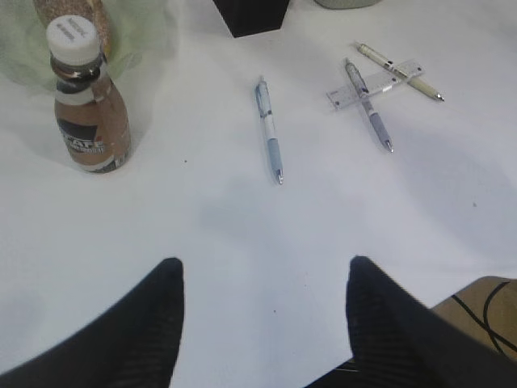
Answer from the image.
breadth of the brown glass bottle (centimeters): 5
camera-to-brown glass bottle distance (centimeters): 31
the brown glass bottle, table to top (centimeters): 16
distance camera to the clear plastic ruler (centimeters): 54
